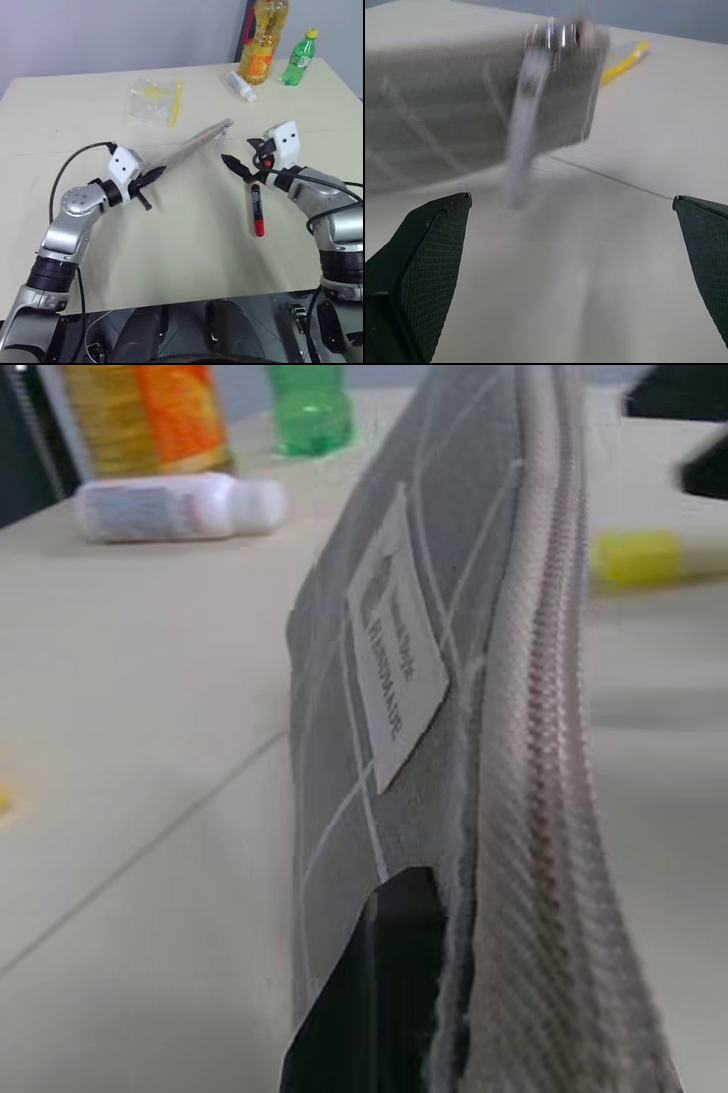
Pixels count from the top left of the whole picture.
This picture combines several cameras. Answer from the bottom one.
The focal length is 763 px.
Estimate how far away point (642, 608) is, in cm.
32.1
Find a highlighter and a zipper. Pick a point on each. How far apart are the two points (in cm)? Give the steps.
Highlighter: at (727, 549), depth ≈ 33.1 cm
Zipper: at (549, 808), depth ≈ 6.5 cm
Offset in the image plane ≈ 18.4 cm
Depth offset = 33.1 − 6.5 = 26.6 cm
Total distance = √(offset in the image plane² + depth offset²) = √(18.4² + 26.6²) = 32.3 cm
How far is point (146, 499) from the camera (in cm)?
47.5
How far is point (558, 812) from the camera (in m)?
0.065
